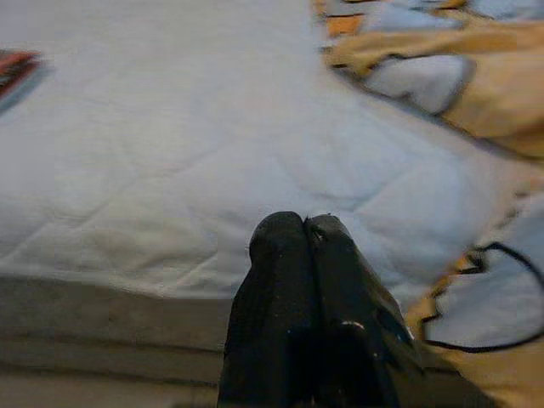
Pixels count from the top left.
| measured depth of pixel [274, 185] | 352 millimeters |
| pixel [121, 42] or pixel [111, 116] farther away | pixel [121, 42] |
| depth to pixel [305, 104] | 408 millimeters |
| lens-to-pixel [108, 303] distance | 434 millimeters |
